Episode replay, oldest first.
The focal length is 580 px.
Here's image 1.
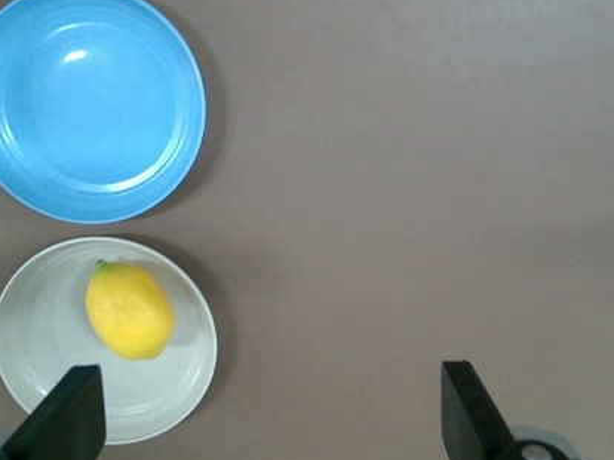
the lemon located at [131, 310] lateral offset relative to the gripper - 13.2 cm to the left
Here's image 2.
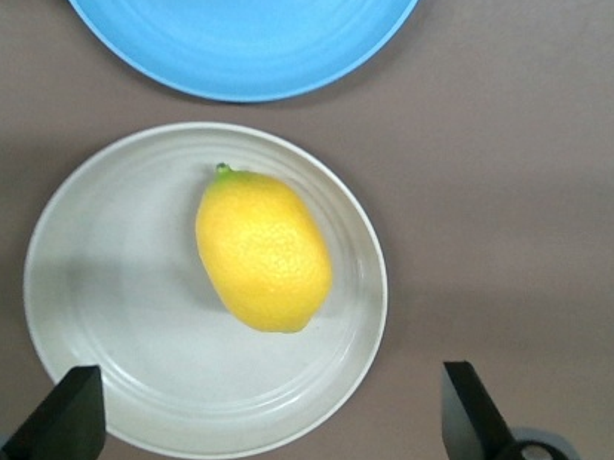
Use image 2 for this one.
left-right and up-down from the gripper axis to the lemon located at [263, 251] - 1.1 cm to the left, 0.6 cm up
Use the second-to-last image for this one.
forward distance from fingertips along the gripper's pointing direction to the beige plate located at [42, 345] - 34.6 cm
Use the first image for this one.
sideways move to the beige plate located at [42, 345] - 23.3 cm to the left
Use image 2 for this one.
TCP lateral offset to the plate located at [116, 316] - 10.1 cm to the left
